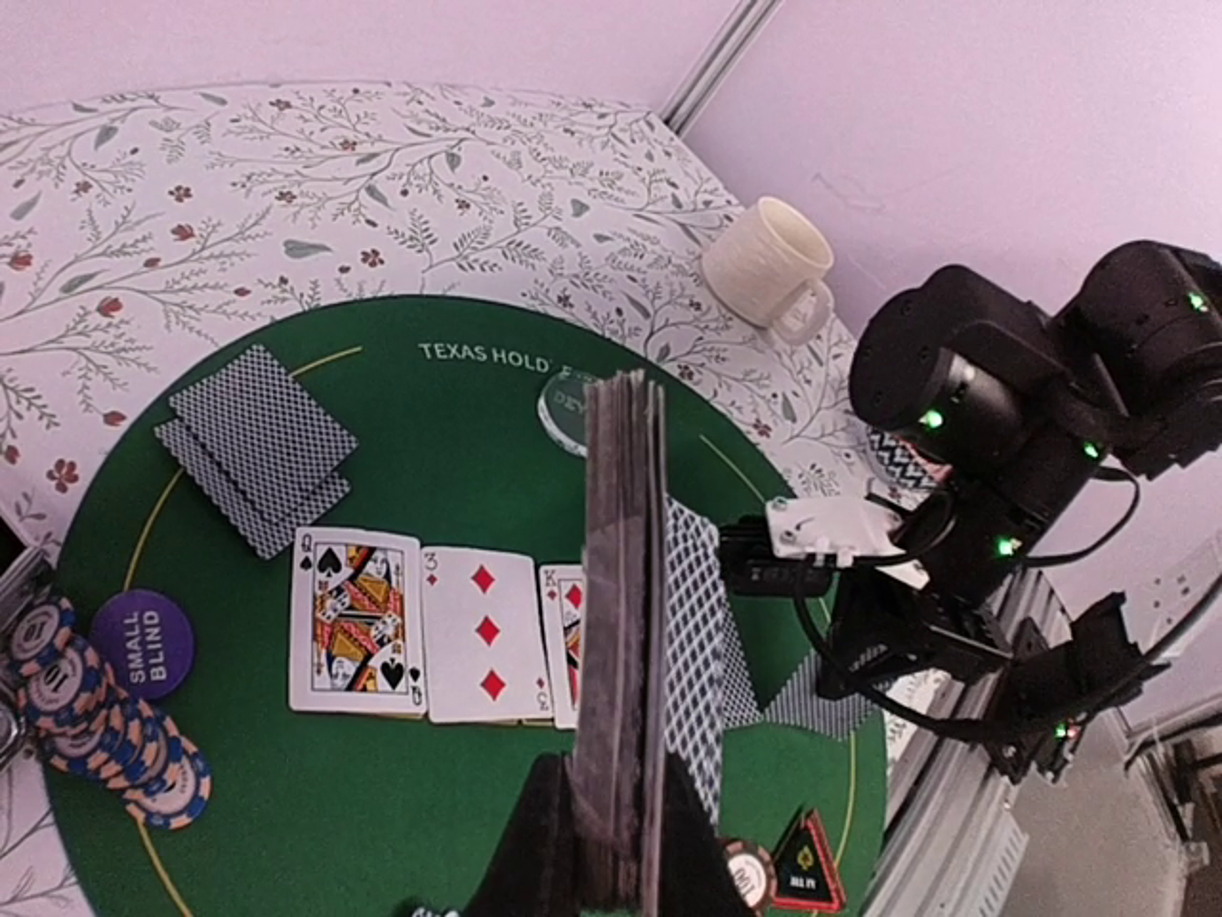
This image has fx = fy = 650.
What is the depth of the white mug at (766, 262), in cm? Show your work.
Actual size: about 12.0 cm
Edges: (730, 226), (826, 322)
Apparent size = sqrt((826 - 730)^2 + (322 - 226)^2) = 136 px
Distance = focal length * actual size / apparent size = 650 * 12.0 / 136 = 57.4 cm
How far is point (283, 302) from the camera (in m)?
0.34
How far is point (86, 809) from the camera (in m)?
0.17
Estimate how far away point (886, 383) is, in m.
0.23
